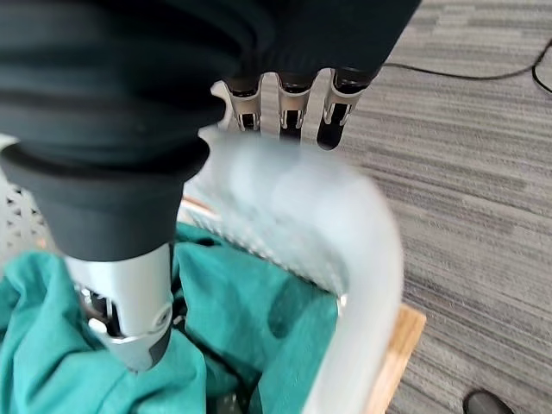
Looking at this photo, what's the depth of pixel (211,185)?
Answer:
0.124m
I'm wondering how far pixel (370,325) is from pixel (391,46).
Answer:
0.093m
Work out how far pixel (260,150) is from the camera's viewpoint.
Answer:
0.110m
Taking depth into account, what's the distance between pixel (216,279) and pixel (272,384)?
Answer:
0.068m
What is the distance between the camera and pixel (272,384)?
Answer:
0.139m
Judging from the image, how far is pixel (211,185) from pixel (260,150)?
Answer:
0.029m
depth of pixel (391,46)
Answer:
0.081m
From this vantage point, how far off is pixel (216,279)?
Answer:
0.176m
